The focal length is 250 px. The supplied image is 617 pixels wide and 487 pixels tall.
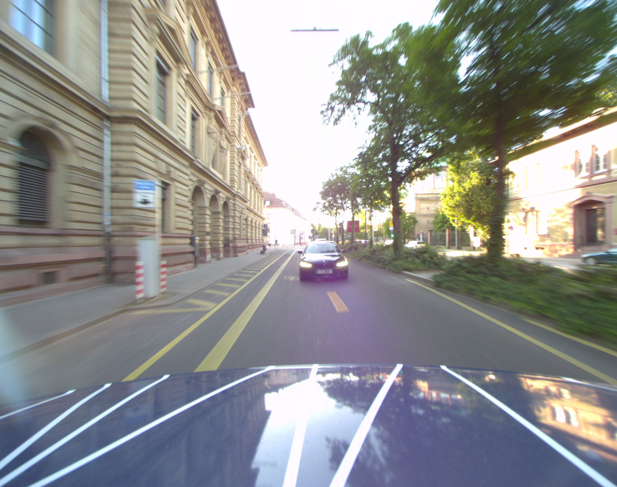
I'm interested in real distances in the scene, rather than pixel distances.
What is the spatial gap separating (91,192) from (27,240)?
84.4 inches

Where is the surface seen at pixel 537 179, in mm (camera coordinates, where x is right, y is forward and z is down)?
(21524, 22568, -6030)

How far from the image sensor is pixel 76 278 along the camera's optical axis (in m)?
7.25

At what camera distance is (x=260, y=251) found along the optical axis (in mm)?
34882

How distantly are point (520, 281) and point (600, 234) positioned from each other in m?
21.6

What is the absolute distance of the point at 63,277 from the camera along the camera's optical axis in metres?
6.94

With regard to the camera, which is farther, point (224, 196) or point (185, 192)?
point (224, 196)

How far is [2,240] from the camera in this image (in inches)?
221

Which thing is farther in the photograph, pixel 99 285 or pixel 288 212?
pixel 288 212

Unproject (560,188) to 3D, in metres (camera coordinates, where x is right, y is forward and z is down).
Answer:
(21.58, 20.48, -4.73)

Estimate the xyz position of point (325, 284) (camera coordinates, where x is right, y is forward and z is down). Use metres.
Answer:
(0.64, 9.02, 1.50)

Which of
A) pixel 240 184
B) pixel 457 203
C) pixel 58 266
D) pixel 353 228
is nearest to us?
pixel 58 266

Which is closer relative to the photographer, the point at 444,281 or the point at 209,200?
the point at 444,281

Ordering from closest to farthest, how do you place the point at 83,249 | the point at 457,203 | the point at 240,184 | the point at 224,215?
1. the point at 83,249
2. the point at 224,215
3. the point at 240,184
4. the point at 457,203

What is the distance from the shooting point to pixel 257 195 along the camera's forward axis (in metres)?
40.6

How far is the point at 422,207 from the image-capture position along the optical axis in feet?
158

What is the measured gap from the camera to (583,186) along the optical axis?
1858cm

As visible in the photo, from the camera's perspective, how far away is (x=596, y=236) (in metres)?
18.6

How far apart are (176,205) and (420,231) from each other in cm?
3757

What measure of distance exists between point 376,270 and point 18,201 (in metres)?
12.6

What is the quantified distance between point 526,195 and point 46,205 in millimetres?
33225

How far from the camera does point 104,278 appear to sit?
26.9ft

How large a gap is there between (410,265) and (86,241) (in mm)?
11878
